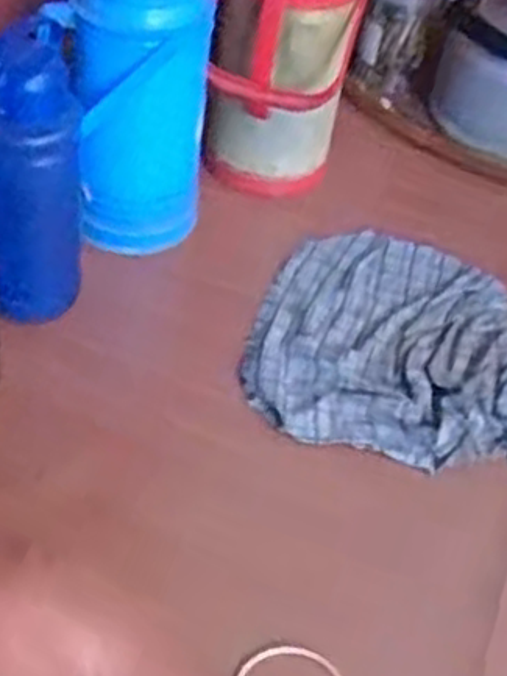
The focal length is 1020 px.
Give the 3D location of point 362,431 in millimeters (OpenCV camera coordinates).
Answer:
(107, 92, 1027)

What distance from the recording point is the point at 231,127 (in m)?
1.213

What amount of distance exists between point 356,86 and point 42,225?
646 millimetres

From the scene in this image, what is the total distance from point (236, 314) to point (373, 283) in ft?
0.541

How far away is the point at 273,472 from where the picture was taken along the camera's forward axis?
3.297 ft

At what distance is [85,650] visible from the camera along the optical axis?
0.579 feet

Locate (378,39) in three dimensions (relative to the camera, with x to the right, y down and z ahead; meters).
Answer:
(0.160, -0.386, 1.339)

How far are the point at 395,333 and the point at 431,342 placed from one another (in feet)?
0.130

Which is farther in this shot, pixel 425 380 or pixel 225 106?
pixel 225 106

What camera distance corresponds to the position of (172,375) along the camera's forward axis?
1.068 m

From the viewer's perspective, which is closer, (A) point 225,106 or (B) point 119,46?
(B) point 119,46

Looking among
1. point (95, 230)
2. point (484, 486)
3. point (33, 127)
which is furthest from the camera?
point (95, 230)

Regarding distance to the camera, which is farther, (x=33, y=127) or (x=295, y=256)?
(x=295, y=256)

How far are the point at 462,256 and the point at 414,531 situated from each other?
0.403 metres

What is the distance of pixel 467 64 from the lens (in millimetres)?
1266

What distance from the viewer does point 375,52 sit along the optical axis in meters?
1.362

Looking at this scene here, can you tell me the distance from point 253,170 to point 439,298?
0.895ft

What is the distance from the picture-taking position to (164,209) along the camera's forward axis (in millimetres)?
1100

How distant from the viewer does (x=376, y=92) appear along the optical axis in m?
1.439

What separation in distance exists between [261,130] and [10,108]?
399mm

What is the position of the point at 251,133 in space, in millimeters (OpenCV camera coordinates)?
(-2, -241, 1209)

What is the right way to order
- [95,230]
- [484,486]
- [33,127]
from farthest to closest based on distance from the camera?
[95,230], [484,486], [33,127]

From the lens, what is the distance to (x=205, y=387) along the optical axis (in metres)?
1.059
